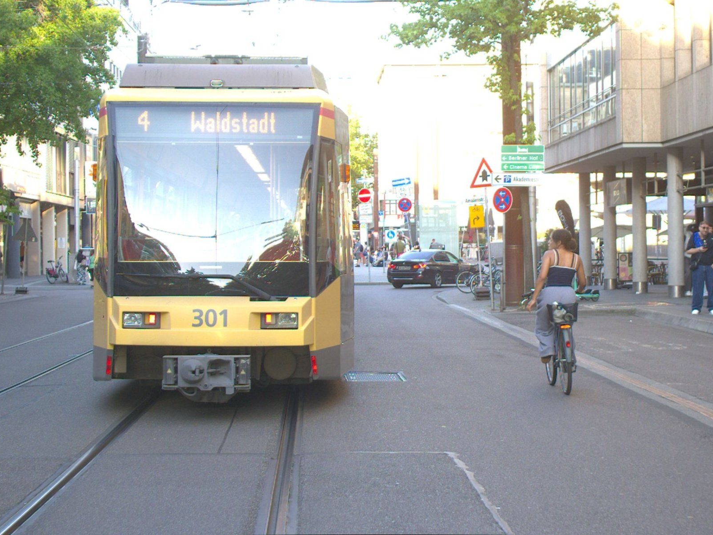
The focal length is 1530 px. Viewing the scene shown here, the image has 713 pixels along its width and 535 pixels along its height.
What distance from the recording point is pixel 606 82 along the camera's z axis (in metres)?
43.6

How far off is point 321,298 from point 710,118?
2314cm

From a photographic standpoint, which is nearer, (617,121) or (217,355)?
(217,355)

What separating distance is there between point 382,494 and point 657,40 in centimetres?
3032

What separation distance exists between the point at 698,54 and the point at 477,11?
597cm

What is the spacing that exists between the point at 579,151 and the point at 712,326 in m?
20.1

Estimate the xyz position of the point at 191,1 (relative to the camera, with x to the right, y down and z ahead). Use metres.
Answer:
(-4.28, -6.85, 39.59)

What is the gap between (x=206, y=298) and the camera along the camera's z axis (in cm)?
1320

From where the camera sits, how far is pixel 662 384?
58.0 feet

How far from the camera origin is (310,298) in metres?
13.4

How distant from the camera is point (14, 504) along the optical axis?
944cm

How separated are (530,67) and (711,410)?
2443cm

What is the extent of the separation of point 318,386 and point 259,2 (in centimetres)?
2528

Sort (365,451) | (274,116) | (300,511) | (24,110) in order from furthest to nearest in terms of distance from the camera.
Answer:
(24,110)
(274,116)
(365,451)
(300,511)

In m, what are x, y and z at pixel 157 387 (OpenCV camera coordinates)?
(-2.00, 1.20, 15.41)

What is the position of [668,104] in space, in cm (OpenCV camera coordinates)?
(781, -404, 3809)

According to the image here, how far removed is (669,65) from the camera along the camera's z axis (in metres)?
38.0

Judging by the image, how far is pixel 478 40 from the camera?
32.9 m

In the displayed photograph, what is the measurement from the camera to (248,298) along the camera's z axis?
43.3 ft

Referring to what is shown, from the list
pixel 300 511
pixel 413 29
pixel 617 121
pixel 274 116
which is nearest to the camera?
pixel 300 511

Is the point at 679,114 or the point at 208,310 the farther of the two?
the point at 679,114

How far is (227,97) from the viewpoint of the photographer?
45.0 ft
